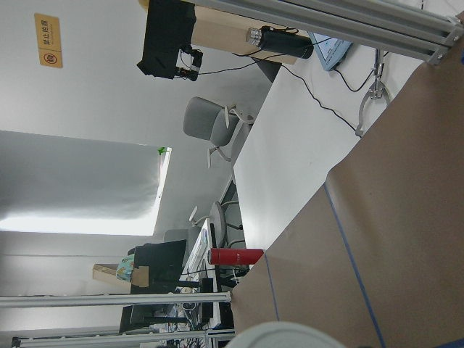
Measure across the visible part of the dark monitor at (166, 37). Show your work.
Actual size ≈ 14.6 cm
Endpoints: (145, 34), (190, 42)
Size in the image = √((190 - 145)² + (42 - 34)²) = 46 px
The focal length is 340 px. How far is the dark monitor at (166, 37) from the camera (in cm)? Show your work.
Distance = focal length · actual size / size in the image = 340 · 14.6 / 46 = 107.9 cm
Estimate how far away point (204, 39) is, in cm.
114.0
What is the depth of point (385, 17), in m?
0.465
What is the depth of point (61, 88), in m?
2.695
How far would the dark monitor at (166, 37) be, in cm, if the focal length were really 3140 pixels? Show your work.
Distance = focal length · actual size / size in the image = 3140 · 14.6 / 46 = 996.6 cm
